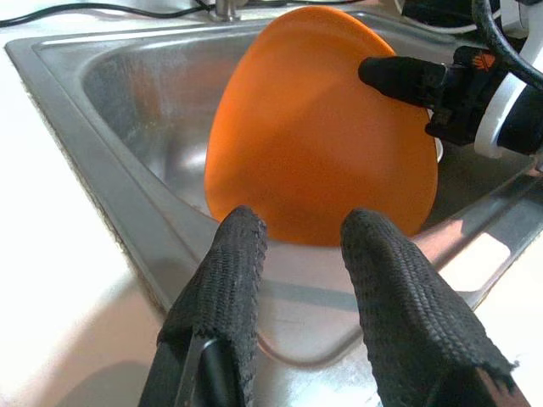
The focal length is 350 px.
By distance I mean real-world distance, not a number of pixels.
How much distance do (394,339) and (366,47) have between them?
0.242 metres

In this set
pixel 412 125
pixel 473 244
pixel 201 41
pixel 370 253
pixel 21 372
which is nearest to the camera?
pixel 370 253

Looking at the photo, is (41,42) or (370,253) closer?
(370,253)

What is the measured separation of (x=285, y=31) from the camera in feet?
0.979

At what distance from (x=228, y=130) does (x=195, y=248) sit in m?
0.227

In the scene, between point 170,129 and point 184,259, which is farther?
point 170,129

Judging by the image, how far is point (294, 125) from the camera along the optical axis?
318 mm

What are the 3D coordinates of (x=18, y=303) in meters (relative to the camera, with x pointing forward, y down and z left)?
(0.127, 0.037, 0.096)

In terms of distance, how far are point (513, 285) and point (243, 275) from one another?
164mm

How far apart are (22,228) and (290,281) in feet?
0.414

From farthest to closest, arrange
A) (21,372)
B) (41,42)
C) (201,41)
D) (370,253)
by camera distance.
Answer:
(201,41) → (41,42) → (21,372) → (370,253)

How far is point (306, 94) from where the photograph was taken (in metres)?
0.304

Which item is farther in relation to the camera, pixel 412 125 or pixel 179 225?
pixel 412 125

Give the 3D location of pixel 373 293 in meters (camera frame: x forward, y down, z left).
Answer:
(0.074, 0.019, -0.022)

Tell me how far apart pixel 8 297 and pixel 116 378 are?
0.193 ft

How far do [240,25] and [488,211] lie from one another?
1.301ft

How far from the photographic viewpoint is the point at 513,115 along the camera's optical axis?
0.614ft

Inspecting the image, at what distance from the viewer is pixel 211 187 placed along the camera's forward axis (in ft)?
1.210

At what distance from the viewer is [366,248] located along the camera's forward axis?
0.263 feet

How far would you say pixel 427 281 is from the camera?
6.6 cm

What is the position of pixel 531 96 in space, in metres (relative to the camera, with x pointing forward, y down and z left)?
(0.181, -0.059, -0.139)

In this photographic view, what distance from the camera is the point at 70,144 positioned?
0.212m

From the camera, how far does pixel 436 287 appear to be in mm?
65
